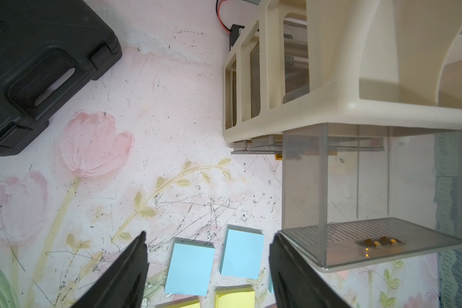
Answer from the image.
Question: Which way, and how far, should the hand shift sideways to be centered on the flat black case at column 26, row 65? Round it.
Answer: 24 cm left.

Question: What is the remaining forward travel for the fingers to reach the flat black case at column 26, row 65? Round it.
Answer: The flat black case at column 26, row 65 is 19 cm ahead.

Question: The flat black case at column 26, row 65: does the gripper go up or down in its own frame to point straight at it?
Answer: Shift up.

